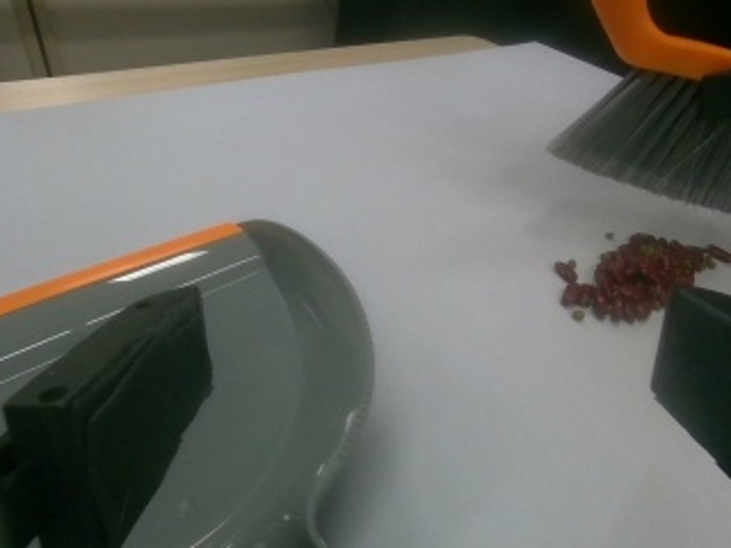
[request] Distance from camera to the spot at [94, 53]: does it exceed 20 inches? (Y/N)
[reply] Y
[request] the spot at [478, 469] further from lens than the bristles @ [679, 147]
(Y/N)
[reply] N
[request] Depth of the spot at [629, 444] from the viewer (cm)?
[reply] Approximately 18.4 centimeters.
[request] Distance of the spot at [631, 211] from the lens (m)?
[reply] Depth: 0.325 meters.
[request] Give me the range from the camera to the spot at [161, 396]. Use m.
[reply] Close to 0.073 meters.
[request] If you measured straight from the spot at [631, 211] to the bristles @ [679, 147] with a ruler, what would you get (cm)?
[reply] Around 7.0 centimeters, point to point.
